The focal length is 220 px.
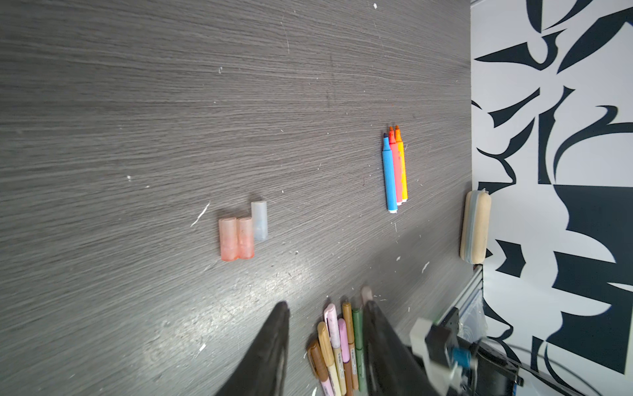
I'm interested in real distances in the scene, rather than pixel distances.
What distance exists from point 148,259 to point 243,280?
0.08 meters

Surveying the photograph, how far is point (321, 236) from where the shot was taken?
0.29 metres

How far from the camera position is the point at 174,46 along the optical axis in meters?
0.18

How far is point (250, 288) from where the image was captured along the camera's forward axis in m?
0.23

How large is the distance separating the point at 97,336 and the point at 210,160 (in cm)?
14.5

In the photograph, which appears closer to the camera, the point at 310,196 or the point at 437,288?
the point at 310,196

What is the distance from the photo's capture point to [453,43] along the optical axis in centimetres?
51.0

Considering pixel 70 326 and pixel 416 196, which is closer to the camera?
pixel 70 326

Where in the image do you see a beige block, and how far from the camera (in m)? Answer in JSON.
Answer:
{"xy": [473, 226], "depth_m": 0.568}

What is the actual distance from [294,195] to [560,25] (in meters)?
0.70

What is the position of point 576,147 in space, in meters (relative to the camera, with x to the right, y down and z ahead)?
(0.583, -0.089, 0.509)

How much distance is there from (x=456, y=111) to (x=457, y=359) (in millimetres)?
488

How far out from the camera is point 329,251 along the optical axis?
0.984 feet

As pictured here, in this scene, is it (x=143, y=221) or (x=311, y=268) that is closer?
(x=143, y=221)

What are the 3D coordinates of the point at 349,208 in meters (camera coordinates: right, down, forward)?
(0.037, 0.025, 0.321)

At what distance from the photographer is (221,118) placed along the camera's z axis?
20.6 centimetres

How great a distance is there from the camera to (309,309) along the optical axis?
284 mm

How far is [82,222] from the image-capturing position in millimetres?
154
